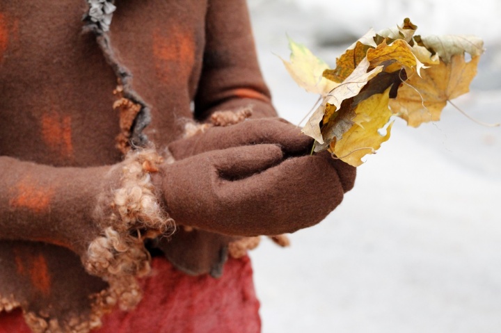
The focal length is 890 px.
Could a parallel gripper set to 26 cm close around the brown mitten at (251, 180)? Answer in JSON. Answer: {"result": true}
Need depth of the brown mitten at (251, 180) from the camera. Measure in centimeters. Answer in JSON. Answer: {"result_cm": 83.1}
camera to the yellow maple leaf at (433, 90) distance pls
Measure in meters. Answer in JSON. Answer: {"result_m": 0.896}
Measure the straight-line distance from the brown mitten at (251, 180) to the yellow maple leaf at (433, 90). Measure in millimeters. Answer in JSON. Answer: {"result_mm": 214}
